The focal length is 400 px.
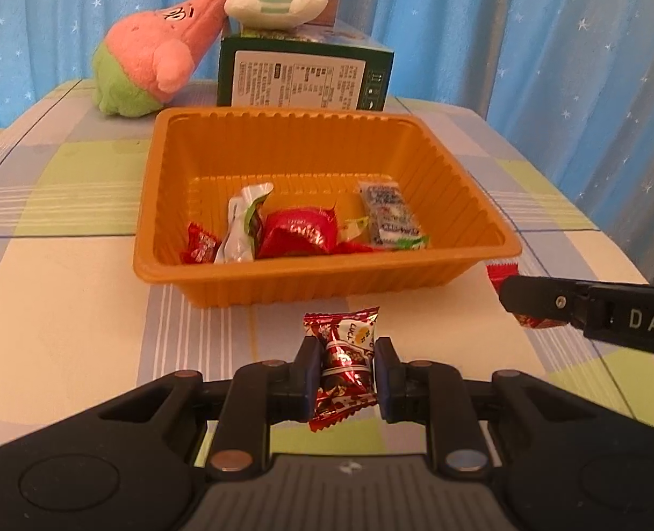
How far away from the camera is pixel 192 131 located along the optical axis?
0.347 m

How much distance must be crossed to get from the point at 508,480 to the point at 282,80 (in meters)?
0.449

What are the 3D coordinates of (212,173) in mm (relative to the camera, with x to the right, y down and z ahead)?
(-114, -89, 378)

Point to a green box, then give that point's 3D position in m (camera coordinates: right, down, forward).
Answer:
[307,78], at (-0.025, -0.214, 0.426)

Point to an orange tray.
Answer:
(253, 285)

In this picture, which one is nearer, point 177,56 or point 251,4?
point 251,4

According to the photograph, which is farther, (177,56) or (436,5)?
(436,5)

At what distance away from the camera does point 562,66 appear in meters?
0.674

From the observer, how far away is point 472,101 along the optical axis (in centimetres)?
71.7

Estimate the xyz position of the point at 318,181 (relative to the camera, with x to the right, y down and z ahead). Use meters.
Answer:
(-0.009, -0.086, 0.404)

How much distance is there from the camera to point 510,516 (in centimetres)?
4.5

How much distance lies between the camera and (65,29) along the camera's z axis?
68.0 centimetres

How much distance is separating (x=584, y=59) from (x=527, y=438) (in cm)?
88.8

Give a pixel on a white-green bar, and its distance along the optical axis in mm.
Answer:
(390, 215), 349 mm

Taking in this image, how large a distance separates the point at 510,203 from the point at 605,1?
0.575 metres

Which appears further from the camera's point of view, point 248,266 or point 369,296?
point 369,296

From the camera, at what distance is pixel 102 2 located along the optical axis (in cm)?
62.3

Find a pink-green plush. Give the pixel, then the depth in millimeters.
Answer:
[156,54], 410 millimeters

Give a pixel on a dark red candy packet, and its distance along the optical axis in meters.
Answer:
(344, 365), 0.146 meters

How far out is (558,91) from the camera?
70.7cm

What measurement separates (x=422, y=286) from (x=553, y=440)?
26.4cm

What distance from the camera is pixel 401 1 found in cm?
66.8
